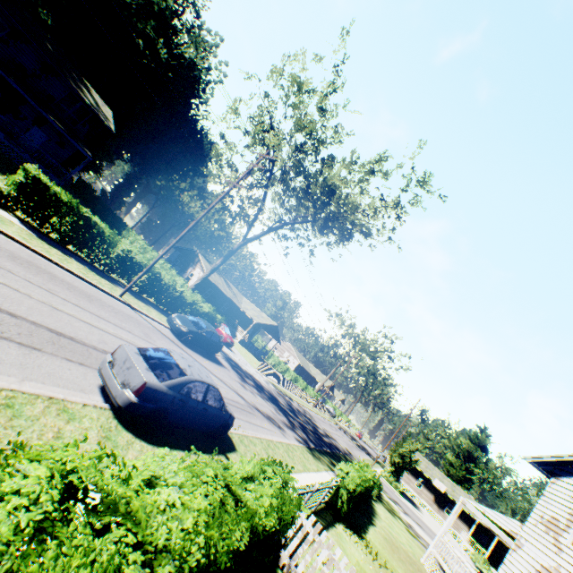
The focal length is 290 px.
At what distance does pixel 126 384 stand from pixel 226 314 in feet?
143

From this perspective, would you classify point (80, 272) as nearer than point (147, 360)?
No

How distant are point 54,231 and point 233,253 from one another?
13030 mm

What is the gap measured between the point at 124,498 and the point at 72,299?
1008 centimetres

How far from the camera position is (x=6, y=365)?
17.8ft

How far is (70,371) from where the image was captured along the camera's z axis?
6773 millimetres

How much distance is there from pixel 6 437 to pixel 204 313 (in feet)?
67.1

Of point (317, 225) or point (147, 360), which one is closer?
point (147, 360)

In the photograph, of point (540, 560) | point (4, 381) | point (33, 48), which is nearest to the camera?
point (4, 381)

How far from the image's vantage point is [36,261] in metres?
10.8

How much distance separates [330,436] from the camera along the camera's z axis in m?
34.9

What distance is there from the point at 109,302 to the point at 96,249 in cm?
467

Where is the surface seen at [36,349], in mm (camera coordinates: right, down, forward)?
(-5660, 1428, 6480)

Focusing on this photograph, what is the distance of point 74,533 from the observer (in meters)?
2.09

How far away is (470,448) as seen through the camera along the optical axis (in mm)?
57219

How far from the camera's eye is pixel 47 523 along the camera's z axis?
197cm

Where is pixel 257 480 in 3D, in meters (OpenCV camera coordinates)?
(-0.49, 3.26, 4.82)

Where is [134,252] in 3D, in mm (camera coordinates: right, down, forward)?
(-9443, -2145, 17828)

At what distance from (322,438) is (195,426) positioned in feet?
79.2

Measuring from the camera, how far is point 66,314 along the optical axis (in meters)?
9.04

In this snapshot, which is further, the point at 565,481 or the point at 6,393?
the point at 565,481

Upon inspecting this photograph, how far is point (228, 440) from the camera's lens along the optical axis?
10.1 m

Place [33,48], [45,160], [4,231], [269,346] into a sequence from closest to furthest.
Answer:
[4,231] < [33,48] < [45,160] < [269,346]
